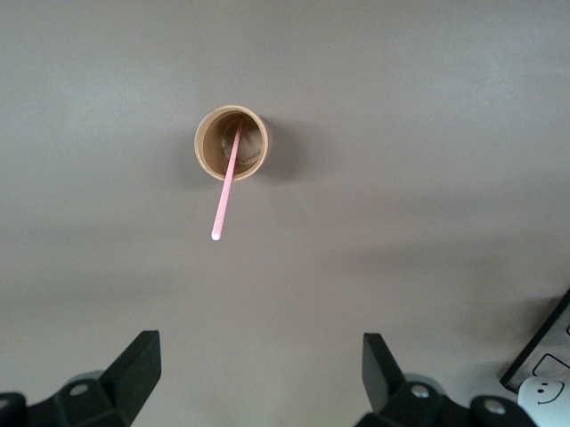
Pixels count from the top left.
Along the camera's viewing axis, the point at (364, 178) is 509 mm out.
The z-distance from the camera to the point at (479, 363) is 585 mm.
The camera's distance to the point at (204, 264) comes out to 543 mm.
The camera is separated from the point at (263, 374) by 591 mm.
